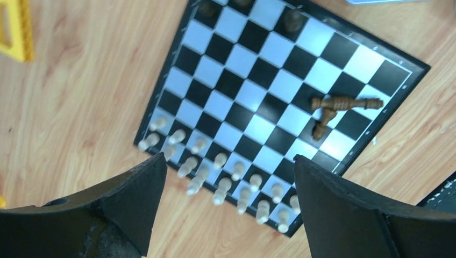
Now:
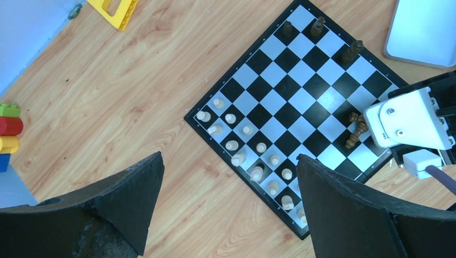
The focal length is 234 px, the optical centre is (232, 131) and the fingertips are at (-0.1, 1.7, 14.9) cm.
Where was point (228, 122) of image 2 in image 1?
[178, 139]
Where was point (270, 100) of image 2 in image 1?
[214, 104]
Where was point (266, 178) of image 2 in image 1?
[236, 187]
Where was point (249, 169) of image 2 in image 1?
[216, 182]
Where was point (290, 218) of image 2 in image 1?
[273, 220]
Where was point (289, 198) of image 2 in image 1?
[265, 201]
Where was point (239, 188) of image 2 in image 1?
[215, 198]
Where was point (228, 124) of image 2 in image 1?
[179, 142]
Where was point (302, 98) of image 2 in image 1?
[250, 93]
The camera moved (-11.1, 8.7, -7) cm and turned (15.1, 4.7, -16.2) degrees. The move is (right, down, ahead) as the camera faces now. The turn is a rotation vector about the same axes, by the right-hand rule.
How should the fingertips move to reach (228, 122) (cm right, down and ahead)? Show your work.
Match in image 1: (178, 139)
Lens distortion: small
Corrected for the turn = (178, 139) rotated by (-15.1, -4.7, 16.2) degrees = (146, 183)
Parallax in x = 146 − 228 = -82 px
Pixels from centre = 146 − 232 = -86 px
Depth = (focal length × move right − pixels from centre × move ahead) / parallax = (234 × (-11.1) − (-86) × (-7)) / (-82) = (-2597.4 − 602) / (-82) = -3199.4 / (-82) = 39.0 cm
Right of the camera = (x − centre x) × depth / focal length = (228 − 232) × 39.0 / 234 = -0.7 cm
Down from the camera = (y − centre y) × depth / focal length = (122 − 131) × 39.0 / 234 = -1.5 cm
From the fingertips = (right, down, depth) − fingertips = (-0.7, -1.5, 39.0) − (-0.1, 1.7, 14.9) = (-0.6, -3.2, 24.1) cm
Between the fingers? no
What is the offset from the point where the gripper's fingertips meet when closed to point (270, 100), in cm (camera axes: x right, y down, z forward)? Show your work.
Match in image 1: (214, 104)
Lens distortion: small
Corrected for the turn = (214, 104) rotated by (-15.1, -4.7, 16.2) degrees = (194, 159)
Parallax in x = 194 − 270 = -76 px
Pixels from centre = 194 − 232 = -38 px
Depth = (focal length × move right − pixels from centre × move ahead) / parallax = (234 × (-11.1) − (-38) × (-7)) / (-76) = (-2597.4 − 266) / (-76) = -2863.4 / (-76) = 37.7 cm
Right of the camera = (x − centre x) × depth / focal length = (270 − 232) × 37.7 / 234 = 6.1 cm
Down from the camera = (y − centre y) × depth / focal length = (100 − 131) × 37.7 / 234 = -5.0 cm
From the fingertips = (right, down, depth) − fingertips = (6.1, -5.0, 37.7) − (-0.1, 1.7, 14.9) = (6.2, -6.7, 22.8) cm
Between the fingers? no
